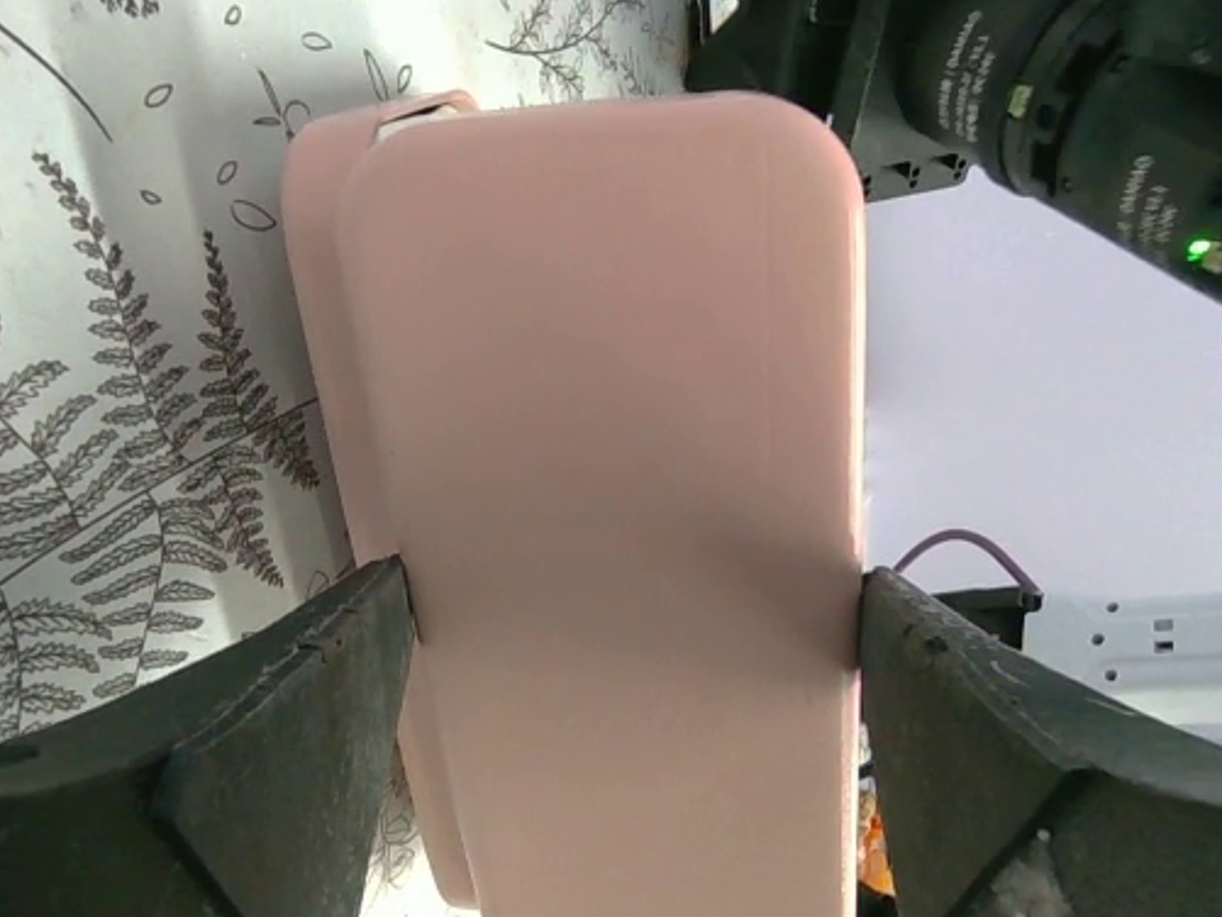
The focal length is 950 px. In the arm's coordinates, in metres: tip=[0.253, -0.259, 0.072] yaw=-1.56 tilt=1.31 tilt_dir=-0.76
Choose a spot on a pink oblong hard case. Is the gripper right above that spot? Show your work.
Pink oblong hard case: at (325, 152)
Where the gripper would land: (627, 588)
Gap right in the image ≈ -0.016 m
Gap up in the image ≈ 0.066 m
Image right, in the arm's axes = (cos(yaw), sin(yaw)) = (cos(-1.56), sin(-1.56)) = (0.011, -1.000)
Image up, in the arm's axes = (-sin(yaw), cos(yaw)) = (1.000, 0.011)
Move = gap right · image right + gap up · image up = -0.016 · (0.011, -1.000) + 0.066 · (1.000, 0.011) = (0.066, 0.017) m
Target = tip + move = (0.253, -0.259) + (0.066, 0.017) = (0.319, -0.242) m
Distance to move = √(0.066² + 0.017²) = 0.068 m
Lined up (within 0.02 m)? 0.068 ≥ 0.02, so no
